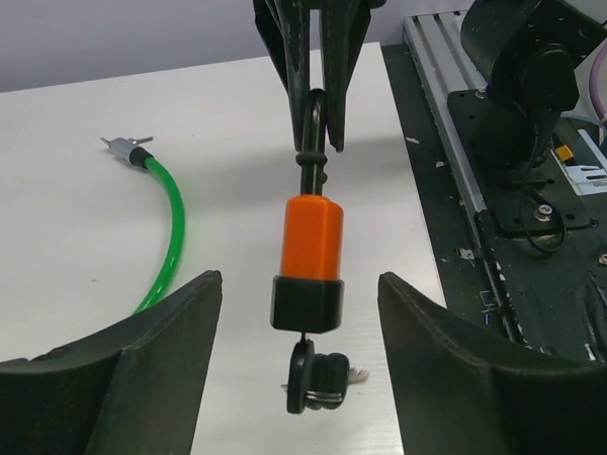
(1) Need depth of the spot at (215, 174) from the camera.
Solution: approx. 41.4cm
(2) Looking at this photo, what's the depth of the spot at (436, 271)?
Solution: approx. 30.5cm
(3) Please compare the spot at (0, 24) and the spot at (554, 54) and say which is nearer to the camera.
Solution: the spot at (554, 54)
(4) Give the depth of the spot at (209, 56) relative to the camera.
Solution: approx. 61.5cm
(5) Less than 30cm from the camera: is that where the spot at (225, 171) is? Answer yes or no.
Solution: no
